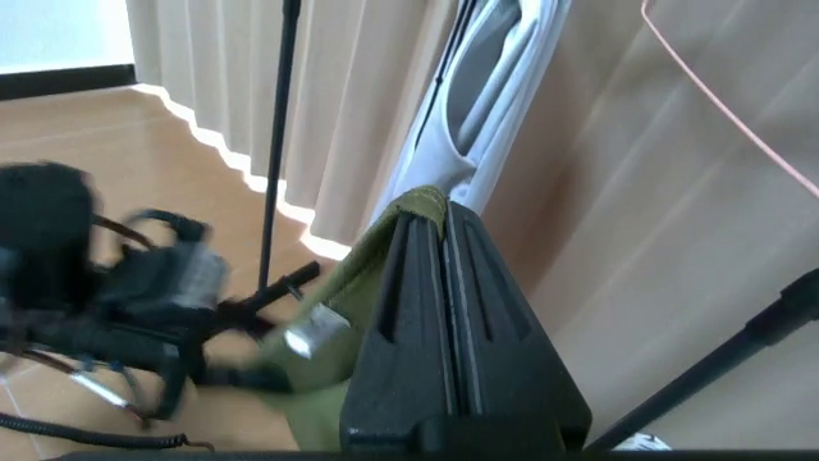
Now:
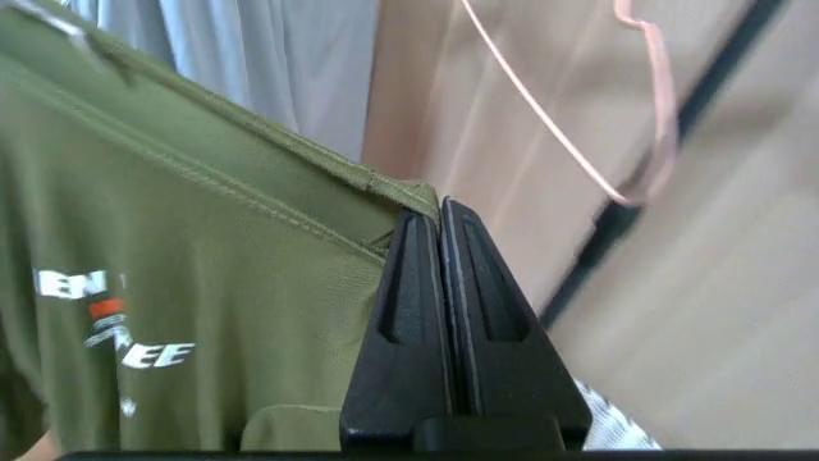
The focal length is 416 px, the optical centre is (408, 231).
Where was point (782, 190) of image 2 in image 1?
out of view
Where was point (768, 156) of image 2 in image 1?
out of view
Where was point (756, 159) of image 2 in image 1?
out of view
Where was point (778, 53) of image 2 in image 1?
out of view
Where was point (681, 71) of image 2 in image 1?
out of view
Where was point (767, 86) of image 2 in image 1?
out of view
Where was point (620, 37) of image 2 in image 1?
out of view
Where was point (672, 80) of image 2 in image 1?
out of view
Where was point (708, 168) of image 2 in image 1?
out of view
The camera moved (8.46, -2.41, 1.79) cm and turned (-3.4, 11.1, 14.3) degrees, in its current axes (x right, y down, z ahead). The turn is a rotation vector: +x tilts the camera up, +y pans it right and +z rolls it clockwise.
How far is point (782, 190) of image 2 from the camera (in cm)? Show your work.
In image 1: out of view, so can't triangulate
Depth ≈ 57.6 cm
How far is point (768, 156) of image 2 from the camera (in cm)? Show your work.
In image 1: out of view, so can't triangulate
Depth ≈ 55.7 cm
